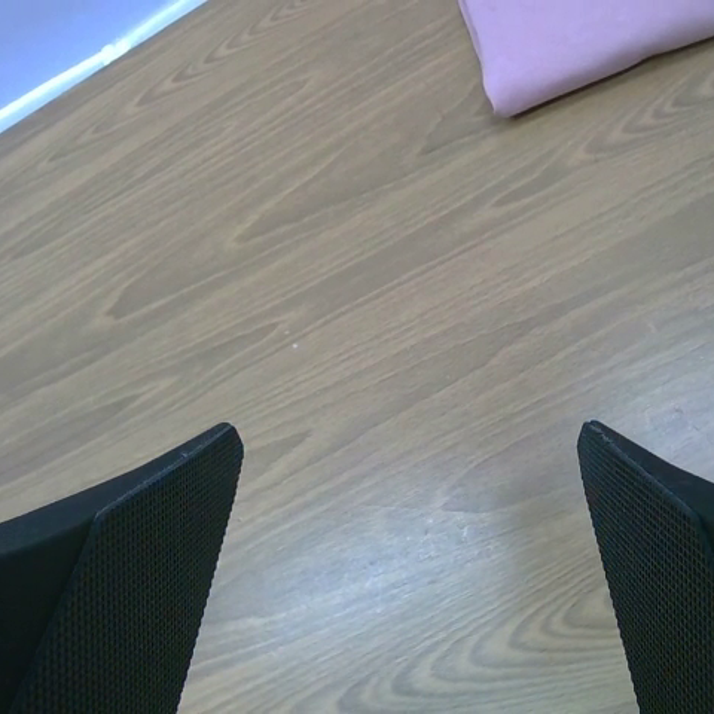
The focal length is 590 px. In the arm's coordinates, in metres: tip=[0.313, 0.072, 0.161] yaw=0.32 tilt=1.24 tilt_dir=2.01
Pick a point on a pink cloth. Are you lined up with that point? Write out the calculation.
Pink cloth: pixel (542, 48)
Spot straight below the gripper: (520, 497)
Error right in the image ~ 0.034 m
Error up in the image ~ 0.234 m
Image right, in the arm's axes = (cos(yaw), sin(yaw)) = (cos(0.32), sin(0.32)) = (0.949, 0.315)
Image up, in the arm's axes = (-sin(yaw), cos(yaw)) = (-0.315, 0.949)
Move = error right * image right + error up * image up = 0.034 * (0.949, 0.315) + 0.234 * (-0.315, 0.949) = (-0.041, 0.233) m
New position = tip + move = (0.313, 0.072) + (-0.041, 0.233) = (0.272, 0.305) m
Distance to move = sqrt((-0.041)**2 + 0.233**2) = 0.237 m
Lined up (within 0.02 m)? 0.237 >= 0.02, so no
